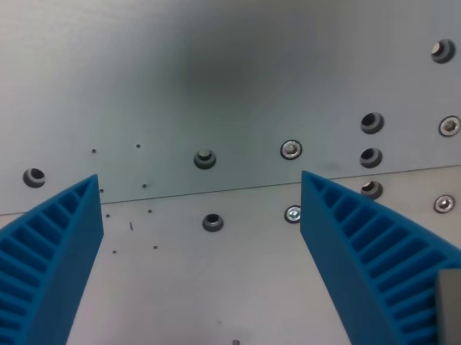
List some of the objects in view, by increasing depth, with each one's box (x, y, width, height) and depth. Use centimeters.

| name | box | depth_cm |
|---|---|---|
| silver metal screw | [281, 140, 22, 20] | 41.4 |
| silver metal screw | [285, 206, 16, 18] | 43.7 |
| silver metal screw | [434, 194, 21, 20] | 43.9 |

